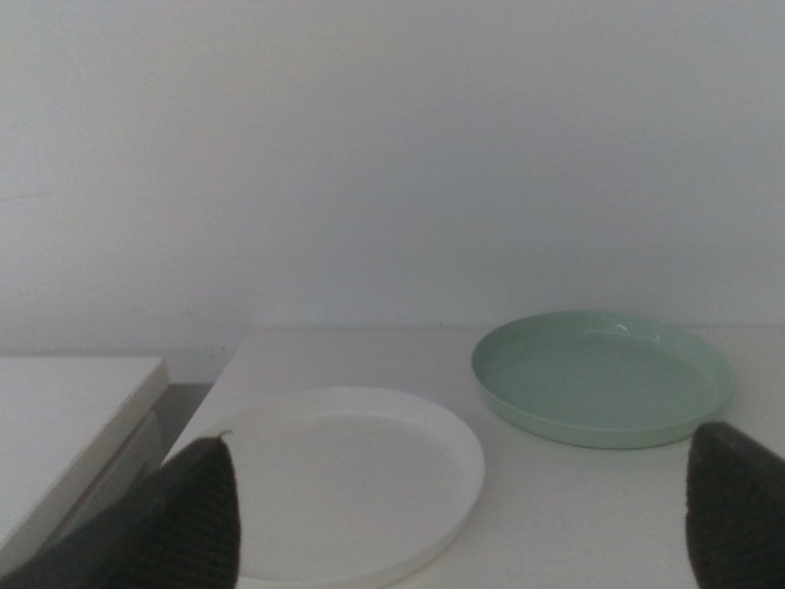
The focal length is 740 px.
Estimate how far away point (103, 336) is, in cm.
70.3
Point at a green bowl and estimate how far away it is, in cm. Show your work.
Pixel: (602, 380)
Edge pixels: (478, 380), (731, 380)
Size in pixels = 731 − 478 = 253 px
Physical size ≈ 19.0 cm
Depth = focal length × physical size / size in pixels = 740 × 19.0 / 253 = 55.6 cm
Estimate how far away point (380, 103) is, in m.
0.605
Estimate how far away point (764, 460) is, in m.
0.101
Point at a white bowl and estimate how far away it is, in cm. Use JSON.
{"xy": [339, 481], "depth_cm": 47.0}
